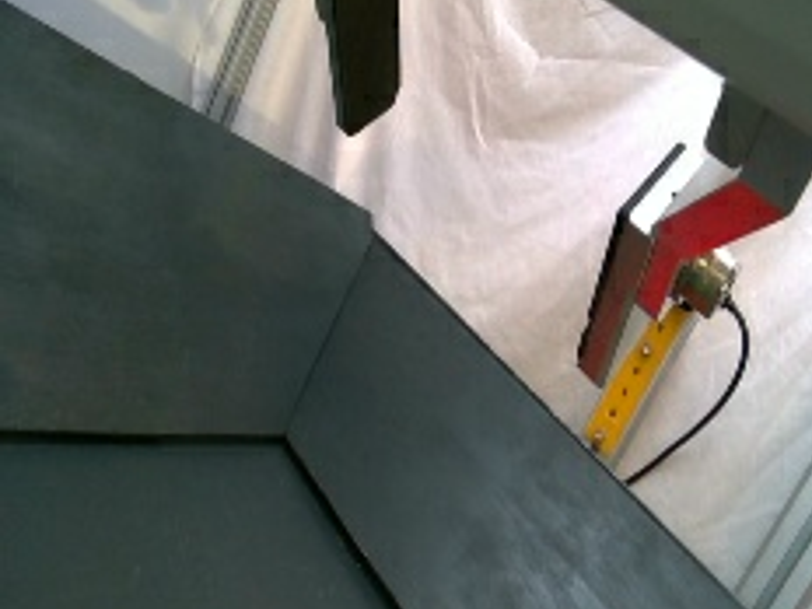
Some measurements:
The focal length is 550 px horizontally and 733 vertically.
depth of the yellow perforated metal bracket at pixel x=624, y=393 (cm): 55.3
